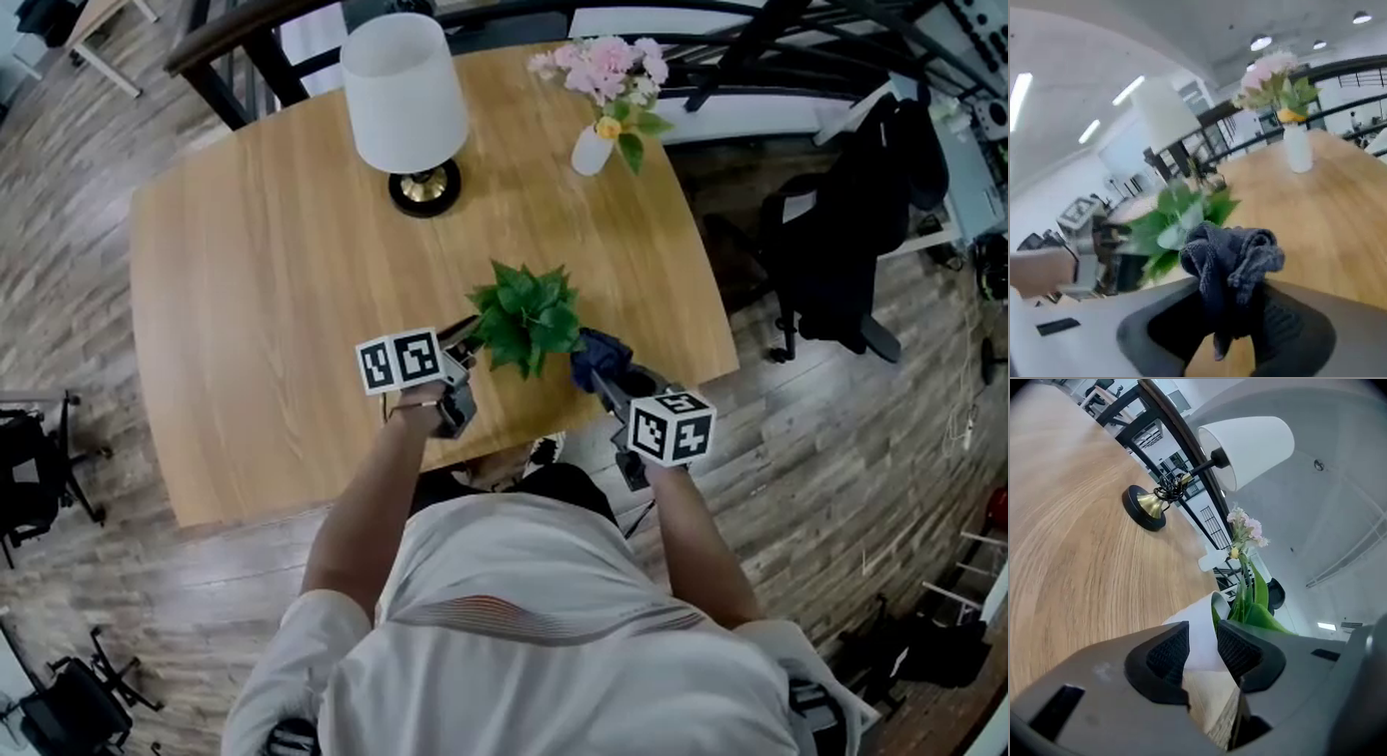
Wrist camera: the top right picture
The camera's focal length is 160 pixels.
* **distance from the cloth near 1232,265 to pixel 1161,108:** 0.395m
* **deeper of the cloth near 1232,265 and pixel 1161,108:** pixel 1161,108
* **farther of pixel 1201,76 and pixel 1116,234:** pixel 1201,76
